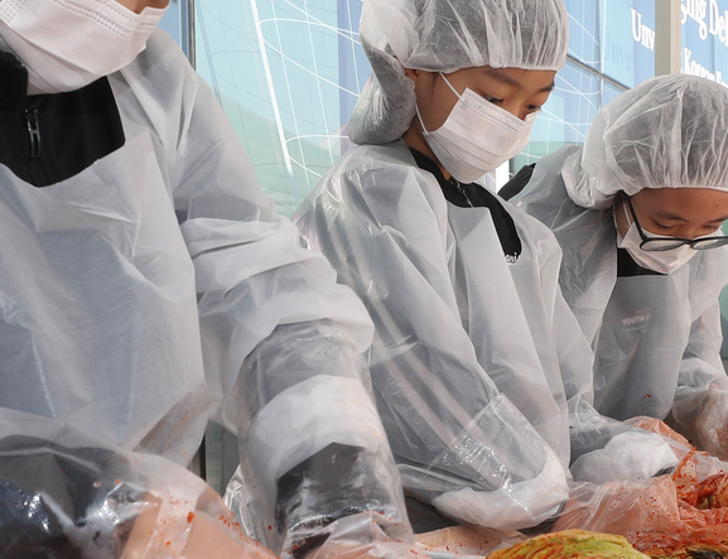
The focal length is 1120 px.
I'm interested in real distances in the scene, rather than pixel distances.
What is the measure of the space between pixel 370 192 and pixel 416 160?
210 mm

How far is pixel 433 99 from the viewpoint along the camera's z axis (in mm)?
2600

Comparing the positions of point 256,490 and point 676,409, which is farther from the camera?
point 676,409

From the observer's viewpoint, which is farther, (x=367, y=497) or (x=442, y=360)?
(x=442, y=360)

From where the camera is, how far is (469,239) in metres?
2.62

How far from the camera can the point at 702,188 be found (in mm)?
3116

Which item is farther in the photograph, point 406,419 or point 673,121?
point 673,121

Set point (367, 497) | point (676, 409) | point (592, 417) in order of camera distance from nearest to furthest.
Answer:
point (367, 497) < point (592, 417) < point (676, 409)

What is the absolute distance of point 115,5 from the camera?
1.61 meters

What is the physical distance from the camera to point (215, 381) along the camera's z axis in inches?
81.1

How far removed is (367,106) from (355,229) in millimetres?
367

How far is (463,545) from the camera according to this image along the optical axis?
2136 millimetres

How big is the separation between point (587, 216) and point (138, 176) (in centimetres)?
189

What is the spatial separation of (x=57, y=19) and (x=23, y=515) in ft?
2.47

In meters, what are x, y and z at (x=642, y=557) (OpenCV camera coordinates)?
(0.41, 0.41, 1.60)

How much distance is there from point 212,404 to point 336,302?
0.90 ft

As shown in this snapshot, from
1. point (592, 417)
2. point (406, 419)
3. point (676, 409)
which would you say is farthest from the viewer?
point (676, 409)

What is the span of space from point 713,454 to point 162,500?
2594 mm

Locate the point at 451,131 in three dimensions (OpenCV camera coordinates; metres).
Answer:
(0.20, -0.33, 2.56)

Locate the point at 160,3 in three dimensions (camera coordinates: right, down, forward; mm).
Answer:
(-298, -404, 1695)

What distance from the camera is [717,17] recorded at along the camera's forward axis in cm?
1125

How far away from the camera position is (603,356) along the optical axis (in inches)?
141

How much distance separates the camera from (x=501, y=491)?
7.08 ft
